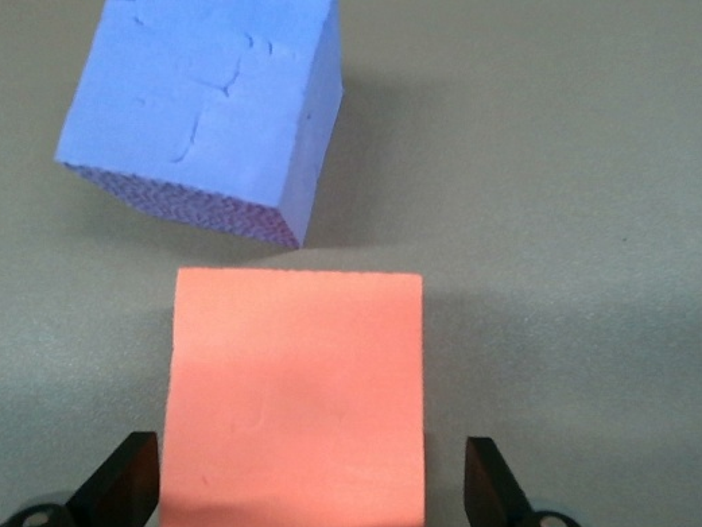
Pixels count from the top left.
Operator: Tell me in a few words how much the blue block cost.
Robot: Can't tell from the photo.
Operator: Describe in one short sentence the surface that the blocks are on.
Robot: The blocks are on a plain, smooth grey surface.
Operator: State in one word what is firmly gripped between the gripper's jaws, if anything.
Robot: Nothing
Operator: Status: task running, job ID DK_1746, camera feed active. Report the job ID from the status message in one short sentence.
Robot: The job ID is DK_1746.
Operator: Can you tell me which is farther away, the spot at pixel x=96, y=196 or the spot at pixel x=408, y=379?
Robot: As for the spot at pixel x=96, y=196 and the spot at pixel x=408, y=379, the farther away is the spot at pixel x=96, y=196.
